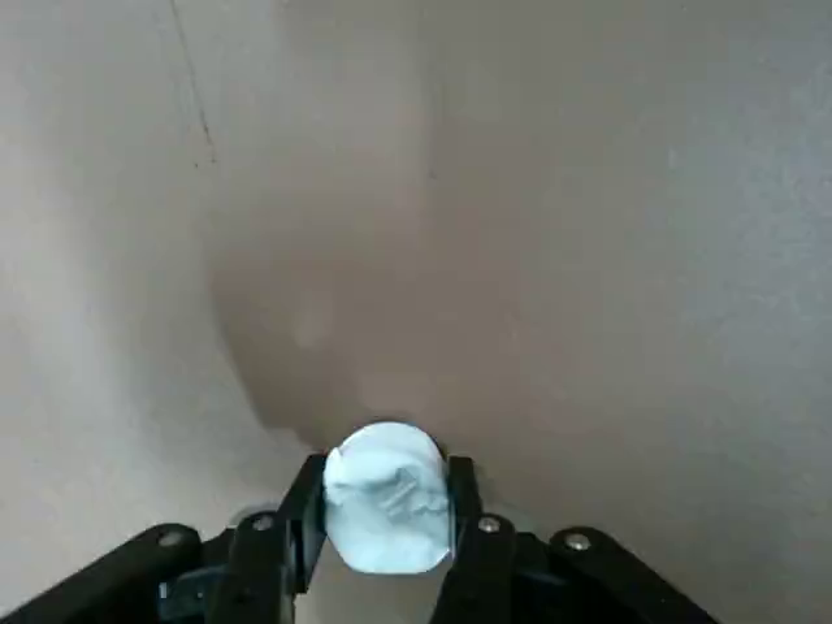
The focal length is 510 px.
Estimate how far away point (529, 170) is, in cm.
13.2
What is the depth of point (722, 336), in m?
0.147
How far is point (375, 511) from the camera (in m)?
0.138
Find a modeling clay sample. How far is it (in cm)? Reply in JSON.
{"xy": [385, 495], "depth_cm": 13.8}
